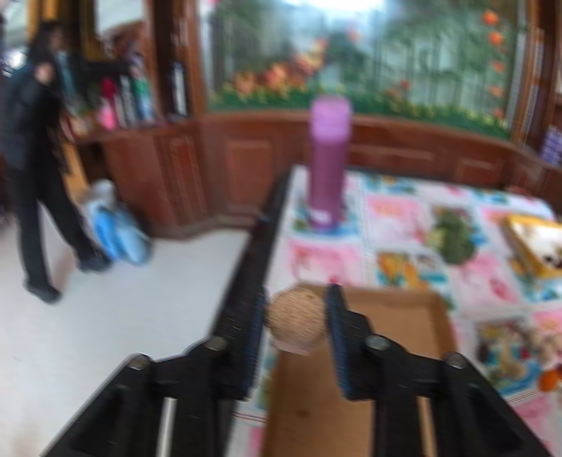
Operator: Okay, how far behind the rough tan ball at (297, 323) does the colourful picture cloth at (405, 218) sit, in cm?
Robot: 38.5 centimeters
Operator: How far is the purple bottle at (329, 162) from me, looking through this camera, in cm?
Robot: 39.5 centimeters
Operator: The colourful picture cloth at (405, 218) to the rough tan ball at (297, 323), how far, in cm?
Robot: 45.9 centimeters
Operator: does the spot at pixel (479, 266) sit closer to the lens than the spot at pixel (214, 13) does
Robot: Yes
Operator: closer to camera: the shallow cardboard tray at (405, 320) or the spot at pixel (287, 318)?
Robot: The spot at pixel (287, 318)
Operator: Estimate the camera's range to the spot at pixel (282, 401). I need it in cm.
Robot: 24.1 centimeters
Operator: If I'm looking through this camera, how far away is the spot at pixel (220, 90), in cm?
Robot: 121.3 centimeters
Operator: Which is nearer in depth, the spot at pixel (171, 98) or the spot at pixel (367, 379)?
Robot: The spot at pixel (367, 379)
